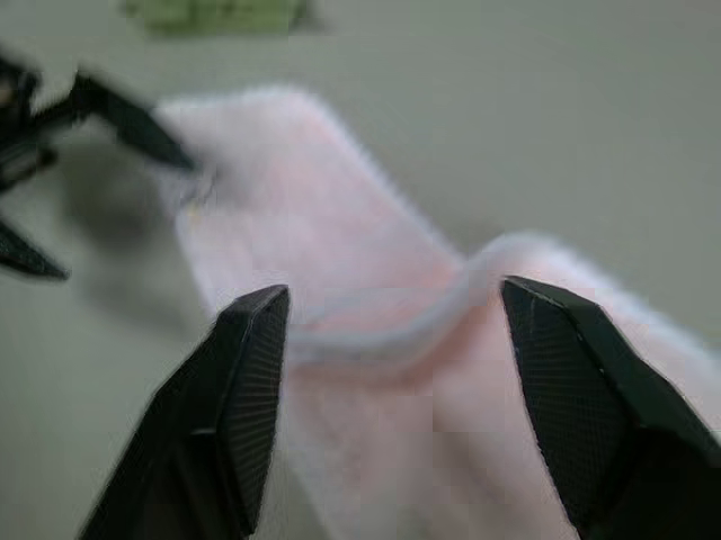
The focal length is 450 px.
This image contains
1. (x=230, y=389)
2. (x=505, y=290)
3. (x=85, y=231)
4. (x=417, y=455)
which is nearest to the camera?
(x=230, y=389)

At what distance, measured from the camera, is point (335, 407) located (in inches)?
6.81

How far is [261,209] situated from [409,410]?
0.424 feet

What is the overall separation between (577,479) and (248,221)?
19.6 cm

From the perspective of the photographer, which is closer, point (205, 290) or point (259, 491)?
point (259, 491)

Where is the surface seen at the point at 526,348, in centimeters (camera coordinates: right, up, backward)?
(3.5, -1.6, -9.0)

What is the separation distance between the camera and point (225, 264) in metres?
0.216

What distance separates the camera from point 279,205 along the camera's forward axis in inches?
9.46

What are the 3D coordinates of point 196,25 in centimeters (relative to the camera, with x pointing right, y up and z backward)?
(-14.1, 21.8, -39.5)

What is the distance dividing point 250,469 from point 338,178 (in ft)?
0.662

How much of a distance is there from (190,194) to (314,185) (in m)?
0.069

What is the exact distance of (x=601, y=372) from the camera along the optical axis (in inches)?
2.53

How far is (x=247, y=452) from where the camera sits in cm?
6.8

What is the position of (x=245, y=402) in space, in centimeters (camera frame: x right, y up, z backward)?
(-1.7, -2.0, -6.8)

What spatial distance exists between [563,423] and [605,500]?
1.2 centimetres

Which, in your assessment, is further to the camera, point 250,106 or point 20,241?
point 250,106

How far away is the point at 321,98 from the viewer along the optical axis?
321 millimetres

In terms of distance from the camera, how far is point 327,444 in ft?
0.539

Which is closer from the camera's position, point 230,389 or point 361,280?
point 230,389

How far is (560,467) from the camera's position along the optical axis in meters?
0.074

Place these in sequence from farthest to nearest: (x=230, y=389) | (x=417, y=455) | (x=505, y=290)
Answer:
(x=417, y=455)
(x=505, y=290)
(x=230, y=389)

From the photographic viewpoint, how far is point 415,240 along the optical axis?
0.224 meters

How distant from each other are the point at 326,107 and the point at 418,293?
173 millimetres
